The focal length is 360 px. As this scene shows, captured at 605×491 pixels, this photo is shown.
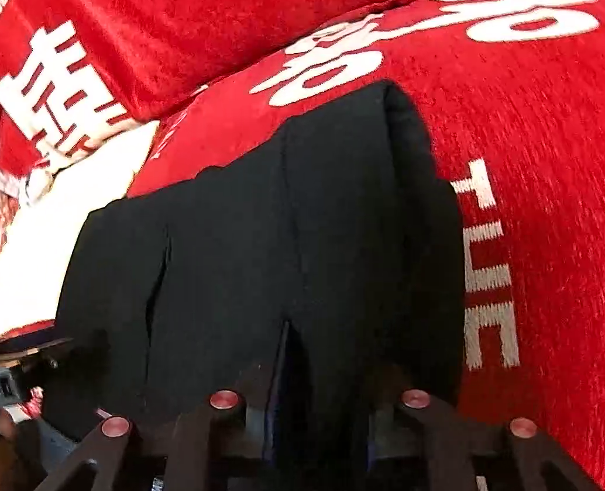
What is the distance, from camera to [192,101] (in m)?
0.505

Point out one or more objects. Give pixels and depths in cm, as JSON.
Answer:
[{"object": "pants", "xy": [304, 240], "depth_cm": 11.2}]

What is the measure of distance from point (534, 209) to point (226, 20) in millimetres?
427

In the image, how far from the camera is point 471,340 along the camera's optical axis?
0.134 m

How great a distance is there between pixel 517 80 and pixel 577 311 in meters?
0.156

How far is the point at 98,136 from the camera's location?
62.2cm

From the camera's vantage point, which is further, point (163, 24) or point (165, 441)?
point (163, 24)

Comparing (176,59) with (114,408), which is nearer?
(114,408)

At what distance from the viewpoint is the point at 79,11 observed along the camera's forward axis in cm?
43.4

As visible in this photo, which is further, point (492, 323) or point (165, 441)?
point (492, 323)

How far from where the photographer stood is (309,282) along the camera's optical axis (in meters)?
0.107

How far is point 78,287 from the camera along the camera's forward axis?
223mm

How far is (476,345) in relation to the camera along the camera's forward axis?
132 mm

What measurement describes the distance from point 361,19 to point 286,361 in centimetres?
43.0

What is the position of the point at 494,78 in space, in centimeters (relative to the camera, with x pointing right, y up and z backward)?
(12.7, 11.2, -19.8)

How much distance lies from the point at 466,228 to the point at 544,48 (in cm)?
17.1

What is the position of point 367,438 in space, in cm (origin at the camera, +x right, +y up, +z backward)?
(1.4, -4.3, -7.1)

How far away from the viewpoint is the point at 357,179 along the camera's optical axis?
10.7 cm
